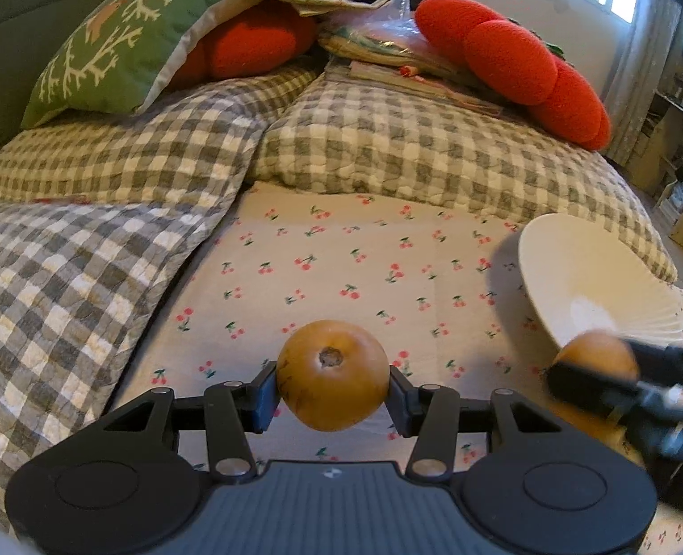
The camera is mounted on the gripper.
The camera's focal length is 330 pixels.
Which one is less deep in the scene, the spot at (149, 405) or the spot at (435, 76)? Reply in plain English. Of the spot at (149, 405) and the spot at (435, 76), the one in front from the camera's view is the spot at (149, 405).
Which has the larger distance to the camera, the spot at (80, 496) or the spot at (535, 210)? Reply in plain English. Of the spot at (80, 496) and the spot at (535, 210), the one with the larger depth is the spot at (535, 210).
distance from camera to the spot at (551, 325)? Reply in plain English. From where the picture was taken, the spot at (551, 325) is about 19.8 centimetres away.
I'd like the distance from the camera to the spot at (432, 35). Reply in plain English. In camera coordinates, the spot at (432, 35) has a depth of 36.4 centimetres.
